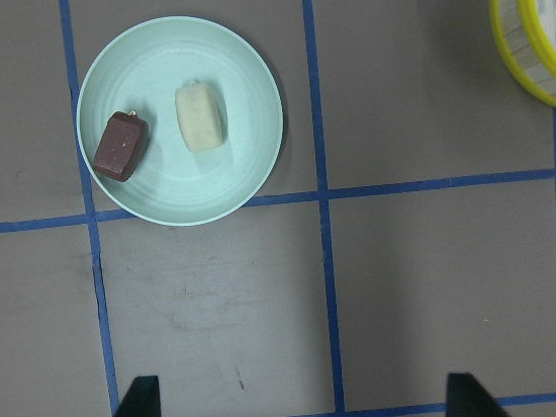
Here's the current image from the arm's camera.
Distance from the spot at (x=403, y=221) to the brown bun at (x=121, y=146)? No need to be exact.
29 cm
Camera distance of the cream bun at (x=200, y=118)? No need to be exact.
43 cm
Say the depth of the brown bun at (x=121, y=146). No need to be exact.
43 cm
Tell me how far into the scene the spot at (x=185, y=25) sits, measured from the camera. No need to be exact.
45 cm
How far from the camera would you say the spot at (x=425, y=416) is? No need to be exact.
50 cm
